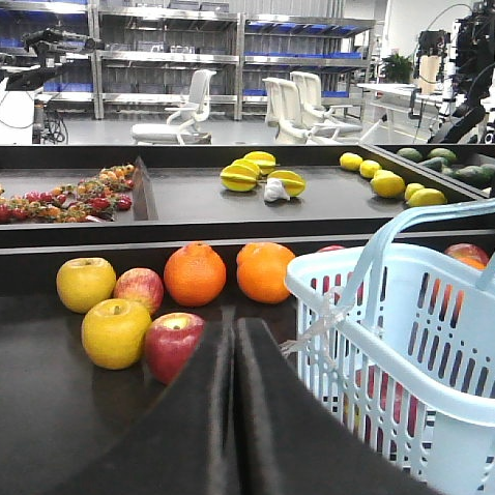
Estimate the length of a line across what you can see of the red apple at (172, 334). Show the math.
Actual span ≈ 7.8 cm
Endpoints: (153, 374), (184, 312)
Apparent span = √((184 − 153)² + (374 − 312)²) = 69 px
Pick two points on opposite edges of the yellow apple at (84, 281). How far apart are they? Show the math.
Actual span ≈ 8.1 cm
Endpoints: (60, 296), (111, 265)
Apparent span = √((111 − 60)² + (296 − 265)²) = 60 px
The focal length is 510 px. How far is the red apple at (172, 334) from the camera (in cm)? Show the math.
Depth = focal length × actual span / apparent span = 510 × 7.8 / 69 = 57.7 cm
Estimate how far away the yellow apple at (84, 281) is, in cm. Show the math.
Depth = focal length × actual span / apparent span = 510 × 8.1 / 60 = 68.8 cm
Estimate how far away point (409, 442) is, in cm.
41.4
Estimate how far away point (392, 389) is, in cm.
41.5
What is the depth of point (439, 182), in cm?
126.5
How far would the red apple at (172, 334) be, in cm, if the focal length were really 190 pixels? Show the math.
Depth = focal length × actual span / apparent span = 190 × 7.8 / 69 = 21.5 cm
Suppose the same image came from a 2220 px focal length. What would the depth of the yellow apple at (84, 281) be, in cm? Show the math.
Depth = focal length × actual span / apparent span = 2220 × 8.1 / 60 = 299.7 cm
